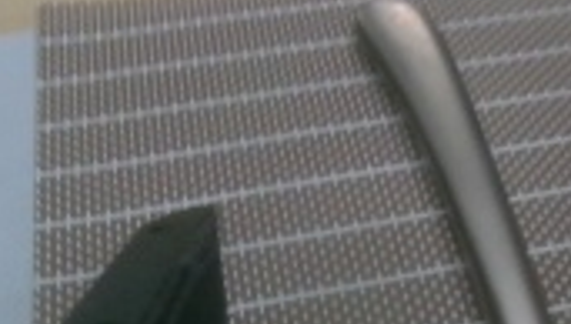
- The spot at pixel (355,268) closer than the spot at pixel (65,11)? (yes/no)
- Yes.
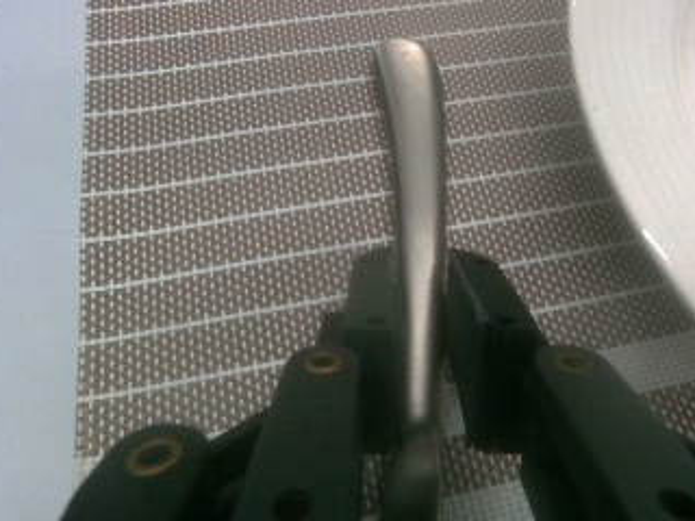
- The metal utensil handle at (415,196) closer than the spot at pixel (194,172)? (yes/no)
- Yes.
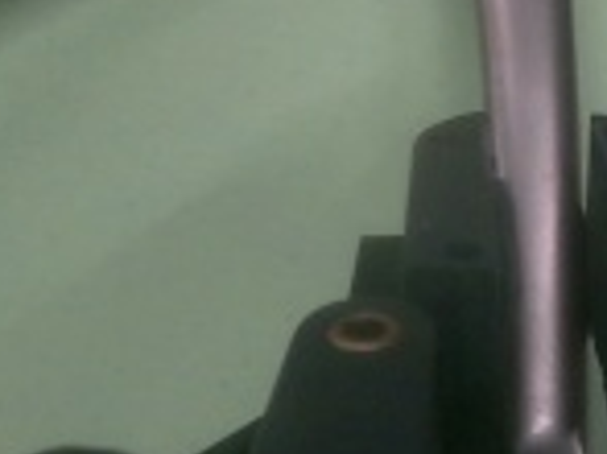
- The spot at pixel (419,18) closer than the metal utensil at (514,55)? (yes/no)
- No.
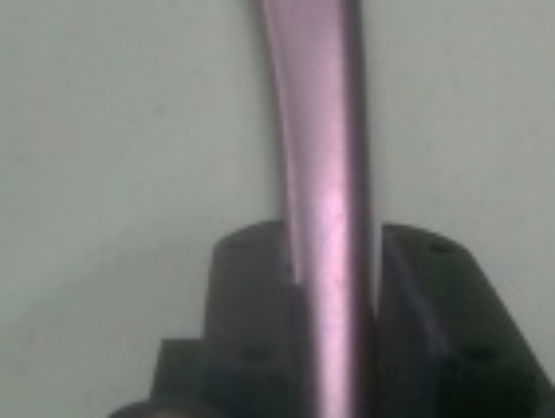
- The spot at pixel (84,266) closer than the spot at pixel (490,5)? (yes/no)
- Yes.
